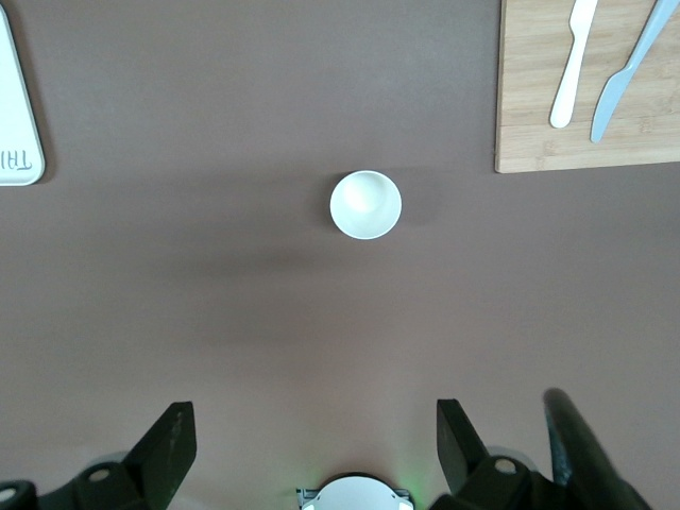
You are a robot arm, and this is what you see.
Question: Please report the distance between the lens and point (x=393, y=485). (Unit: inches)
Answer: 26.8 in.

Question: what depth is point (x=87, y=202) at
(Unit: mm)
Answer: 535 mm.

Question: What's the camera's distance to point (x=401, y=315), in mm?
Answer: 577 mm.

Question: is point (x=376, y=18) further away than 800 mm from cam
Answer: No.

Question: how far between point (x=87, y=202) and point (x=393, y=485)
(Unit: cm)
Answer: 63.4 cm.

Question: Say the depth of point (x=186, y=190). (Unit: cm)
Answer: 52.7 cm.

